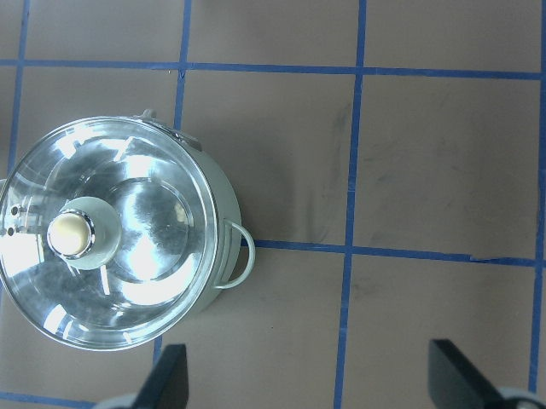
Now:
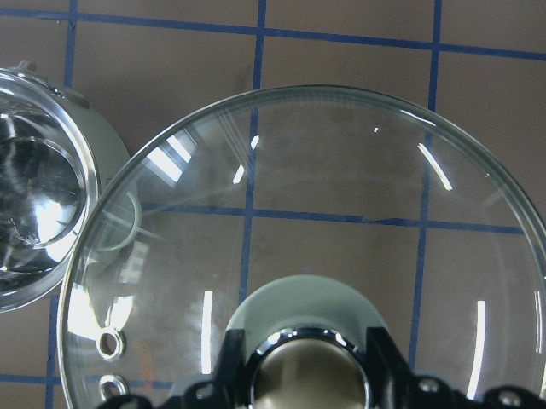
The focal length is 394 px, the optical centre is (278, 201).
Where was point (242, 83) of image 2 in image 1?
[342, 121]
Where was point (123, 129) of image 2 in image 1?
[226, 168]
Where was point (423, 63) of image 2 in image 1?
[532, 94]
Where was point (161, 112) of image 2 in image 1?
[262, 151]
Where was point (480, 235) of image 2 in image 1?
out of view
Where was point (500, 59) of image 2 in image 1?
out of view
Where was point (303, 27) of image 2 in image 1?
[402, 64]
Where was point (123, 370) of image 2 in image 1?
out of view
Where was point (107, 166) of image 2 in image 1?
[222, 206]
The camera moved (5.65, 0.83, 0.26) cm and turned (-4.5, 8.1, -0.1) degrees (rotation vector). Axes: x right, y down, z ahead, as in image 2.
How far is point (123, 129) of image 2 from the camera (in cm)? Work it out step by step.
Match in image 1: (226, 168)
Lens distortion: small
Without the rotation = (226, 168) rotated by (4.5, -8.1, 0.1) degrees = (167, 135)
Parallax in x = 167 − 123 = 44 px
Pixels from centre = 167 − 278 = -111 px
Depth = (focal length × move right − pixels from centre × move ahead) ÷ parallax = (394 × 5.65 − (-111) × 0.26) ÷ 44 = (2226.1 − (-28.86)) ÷ 44 = 2254.96 ÷ 44 = 51.2 cm
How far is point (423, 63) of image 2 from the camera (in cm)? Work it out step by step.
Match in image 1: (532, 94)
Lens distortion: small
Without the rotation = (532, 94) rotated by (4.5, -8.1, 0.1) degrees = (464, 70)
Parallax in x = 464 − 423 = 41 px
Pixels from centre = 464 − 278 = 186 px
Depth = (focal length × move right − pixels from centre × move ahead) ÷ parallax = (394 × 5.65 − 186 × 0.26) ÷ 41 = (2226.1 − 48.36) ÷ 41 = 2177.74 ÷ 41 = 53.1 cm
